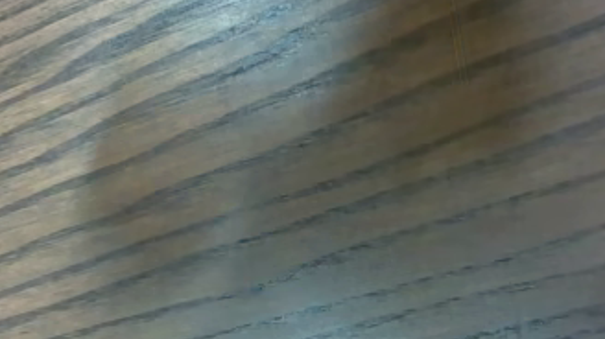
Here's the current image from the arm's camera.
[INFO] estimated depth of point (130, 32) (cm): 13.2
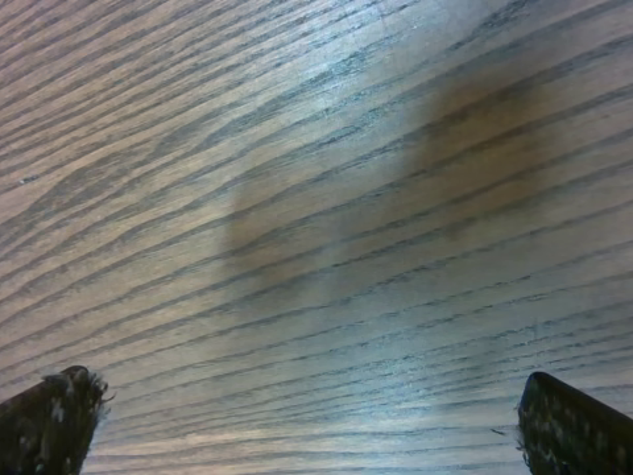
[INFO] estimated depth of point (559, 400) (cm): 8.0
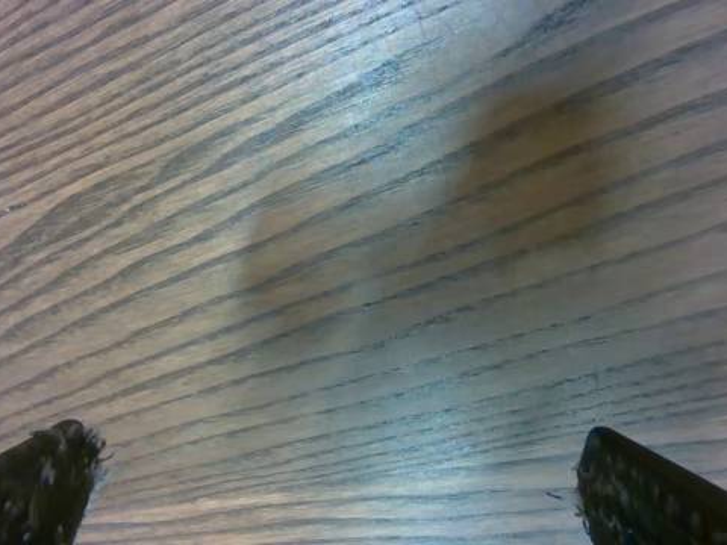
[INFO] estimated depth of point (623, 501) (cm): 8.2
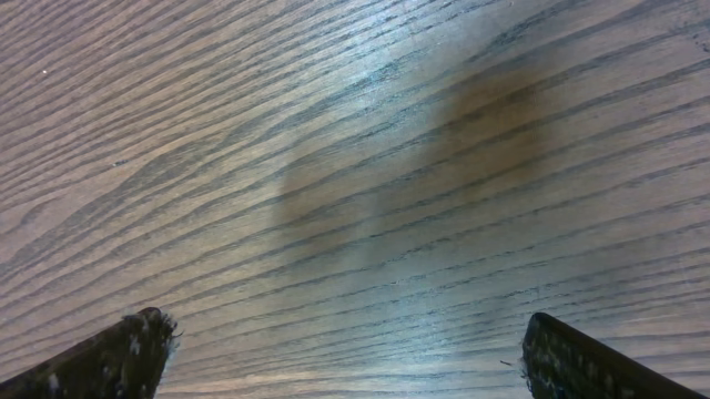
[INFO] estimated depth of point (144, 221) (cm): 17.0
